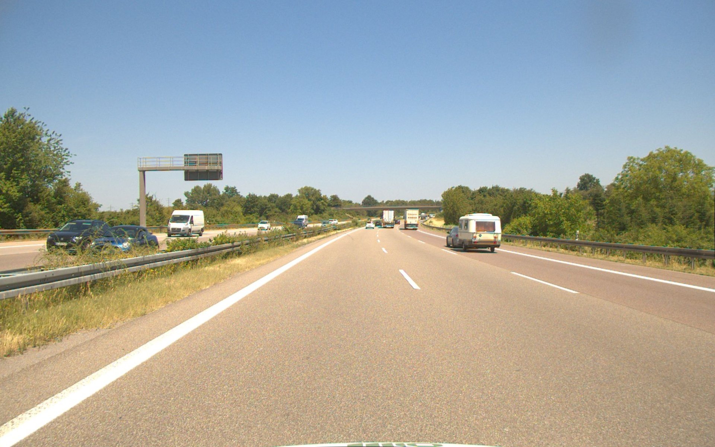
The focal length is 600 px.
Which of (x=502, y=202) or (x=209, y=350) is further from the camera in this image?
(x=502, y=202)

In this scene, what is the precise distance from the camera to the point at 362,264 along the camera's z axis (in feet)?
73.4

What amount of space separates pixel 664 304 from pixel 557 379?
23.9 feet

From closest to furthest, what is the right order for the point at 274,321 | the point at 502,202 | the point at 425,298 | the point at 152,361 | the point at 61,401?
the point at 61,401 < the point at 152,361 < the point at 274,321 < the point at 425,298 < the point at 502,202

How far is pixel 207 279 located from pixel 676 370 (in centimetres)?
1149

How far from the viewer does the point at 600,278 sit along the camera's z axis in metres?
18.1

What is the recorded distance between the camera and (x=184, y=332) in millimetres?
8322

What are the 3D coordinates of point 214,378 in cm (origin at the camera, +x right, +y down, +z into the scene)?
(-146, 148, 591)

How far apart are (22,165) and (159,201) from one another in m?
32.9

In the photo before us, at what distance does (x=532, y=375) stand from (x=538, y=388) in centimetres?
47

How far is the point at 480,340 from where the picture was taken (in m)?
7.91

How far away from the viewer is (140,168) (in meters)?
66.0

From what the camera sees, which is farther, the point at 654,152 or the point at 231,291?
the point at 654,152

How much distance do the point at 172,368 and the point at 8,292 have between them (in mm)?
3787

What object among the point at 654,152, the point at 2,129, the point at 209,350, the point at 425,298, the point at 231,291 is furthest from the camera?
the point at 654,152

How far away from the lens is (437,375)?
616 cm

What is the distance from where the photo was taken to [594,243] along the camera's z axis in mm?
32340

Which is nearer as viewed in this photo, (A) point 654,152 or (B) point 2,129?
(B) point 2,129

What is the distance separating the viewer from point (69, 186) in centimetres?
5437

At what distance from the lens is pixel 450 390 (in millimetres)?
5553

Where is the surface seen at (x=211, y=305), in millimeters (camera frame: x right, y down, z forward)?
(-2762, 1491, 10951)

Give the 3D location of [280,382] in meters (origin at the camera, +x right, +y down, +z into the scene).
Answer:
(-0.80, 1.49, 5.79)

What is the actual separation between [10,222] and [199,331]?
146 ft
